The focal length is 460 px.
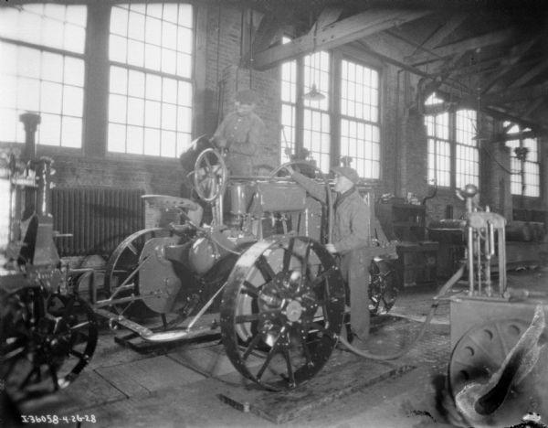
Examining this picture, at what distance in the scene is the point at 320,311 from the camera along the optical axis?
16.4 feet

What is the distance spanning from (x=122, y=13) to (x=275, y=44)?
2970 mm

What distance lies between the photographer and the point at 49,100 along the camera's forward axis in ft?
23.5

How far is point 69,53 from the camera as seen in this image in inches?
290

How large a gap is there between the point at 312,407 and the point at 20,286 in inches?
86.9

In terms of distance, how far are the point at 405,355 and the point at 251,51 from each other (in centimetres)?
651

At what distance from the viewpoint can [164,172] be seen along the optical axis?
819cm

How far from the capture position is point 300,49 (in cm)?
817

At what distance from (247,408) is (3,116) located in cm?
588

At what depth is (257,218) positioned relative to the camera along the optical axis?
4383 millimetres

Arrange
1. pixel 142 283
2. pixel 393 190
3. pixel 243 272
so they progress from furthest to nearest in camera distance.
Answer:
pixel 393 190 > pixel 142 283 > pixel 243 272

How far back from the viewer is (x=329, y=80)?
11.1m

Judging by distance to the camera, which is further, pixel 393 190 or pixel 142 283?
pixel 393 190

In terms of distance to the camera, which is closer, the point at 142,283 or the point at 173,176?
the point at 142,283

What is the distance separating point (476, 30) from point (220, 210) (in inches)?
434

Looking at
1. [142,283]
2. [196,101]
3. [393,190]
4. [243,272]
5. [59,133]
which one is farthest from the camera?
[393,190]

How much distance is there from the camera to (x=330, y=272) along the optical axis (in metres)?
3.77

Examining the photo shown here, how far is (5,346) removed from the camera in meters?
3.20

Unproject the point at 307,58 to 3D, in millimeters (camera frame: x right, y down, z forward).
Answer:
(773, -3592, 10648)

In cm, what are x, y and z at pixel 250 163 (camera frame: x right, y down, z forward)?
(-27, -58, 528)

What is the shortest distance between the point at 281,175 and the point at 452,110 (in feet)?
19.6

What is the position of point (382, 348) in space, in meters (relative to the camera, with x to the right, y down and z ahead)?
(1.12, 1.40, 4.77)

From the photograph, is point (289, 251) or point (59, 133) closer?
point (289, 251)
